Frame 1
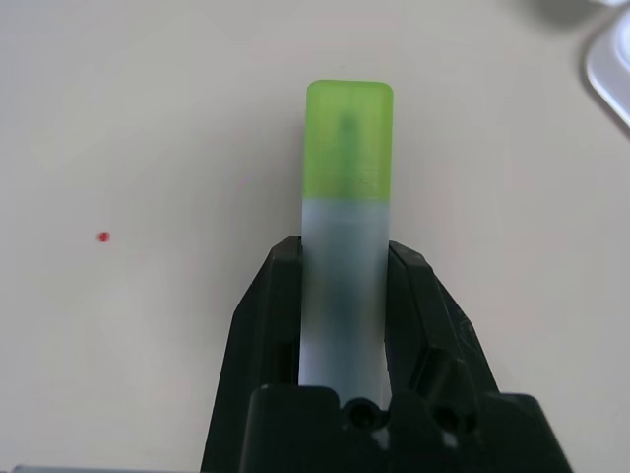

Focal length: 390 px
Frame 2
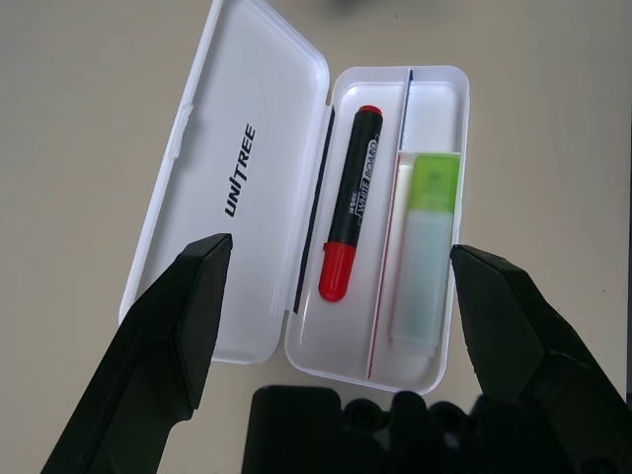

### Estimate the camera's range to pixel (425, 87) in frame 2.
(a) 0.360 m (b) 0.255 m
b

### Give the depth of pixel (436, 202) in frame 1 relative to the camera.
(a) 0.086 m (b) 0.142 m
b

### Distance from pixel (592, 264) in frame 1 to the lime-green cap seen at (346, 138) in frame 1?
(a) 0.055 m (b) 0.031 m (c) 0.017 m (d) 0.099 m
d

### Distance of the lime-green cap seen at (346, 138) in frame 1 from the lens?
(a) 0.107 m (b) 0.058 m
a

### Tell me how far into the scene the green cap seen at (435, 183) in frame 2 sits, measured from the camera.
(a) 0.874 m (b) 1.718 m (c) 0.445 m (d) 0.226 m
d

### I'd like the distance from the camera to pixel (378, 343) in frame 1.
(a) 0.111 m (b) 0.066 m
a

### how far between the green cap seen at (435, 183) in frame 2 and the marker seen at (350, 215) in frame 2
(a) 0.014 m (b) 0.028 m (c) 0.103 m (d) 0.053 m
d

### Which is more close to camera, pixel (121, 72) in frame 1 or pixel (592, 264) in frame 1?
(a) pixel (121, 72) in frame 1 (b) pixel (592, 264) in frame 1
b

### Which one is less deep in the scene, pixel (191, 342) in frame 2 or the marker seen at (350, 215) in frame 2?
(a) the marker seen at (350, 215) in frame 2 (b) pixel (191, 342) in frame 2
b

